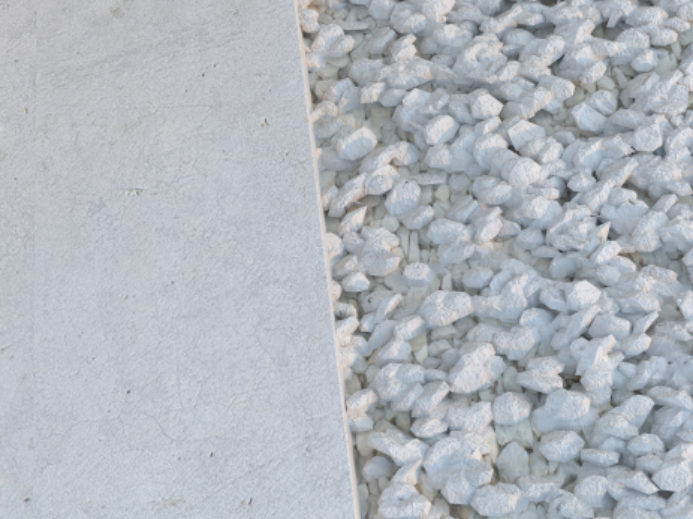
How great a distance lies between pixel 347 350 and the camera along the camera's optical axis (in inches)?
68.7

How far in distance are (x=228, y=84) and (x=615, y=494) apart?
0.83 metres

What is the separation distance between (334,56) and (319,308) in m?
0.45

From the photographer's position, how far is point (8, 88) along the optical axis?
2029 millimetres

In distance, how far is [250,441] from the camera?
1.68 m

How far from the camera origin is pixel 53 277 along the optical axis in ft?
6.07

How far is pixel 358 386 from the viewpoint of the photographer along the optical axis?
5.74ft

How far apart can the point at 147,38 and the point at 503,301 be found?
70cm

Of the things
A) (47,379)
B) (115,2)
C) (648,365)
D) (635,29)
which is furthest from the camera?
(115,2)

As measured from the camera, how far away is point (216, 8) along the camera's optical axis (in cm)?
204

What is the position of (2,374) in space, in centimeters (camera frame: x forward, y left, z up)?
(179, 45, -15)

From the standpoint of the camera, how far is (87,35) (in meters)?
2.05

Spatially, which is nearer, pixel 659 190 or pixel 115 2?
pixel 659 190

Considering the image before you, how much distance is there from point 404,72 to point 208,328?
0.49m

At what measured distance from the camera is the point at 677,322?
1.70m

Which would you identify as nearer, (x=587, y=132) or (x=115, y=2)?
(x=587, y=132)

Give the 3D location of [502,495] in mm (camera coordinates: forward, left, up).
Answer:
(1609, -191, -290)

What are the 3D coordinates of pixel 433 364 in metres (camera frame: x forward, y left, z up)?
(1.74, -0.12, -0.14)

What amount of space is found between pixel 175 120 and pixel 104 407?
1.48 feet

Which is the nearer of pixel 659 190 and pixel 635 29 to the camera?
pixel 659 190

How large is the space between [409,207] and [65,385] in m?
0.52

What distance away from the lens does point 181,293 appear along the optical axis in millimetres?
1802

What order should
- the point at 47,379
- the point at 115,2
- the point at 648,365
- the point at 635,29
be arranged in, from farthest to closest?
the point at 115,2
the point at 635,29
the point at 47,379
the point at 648,365
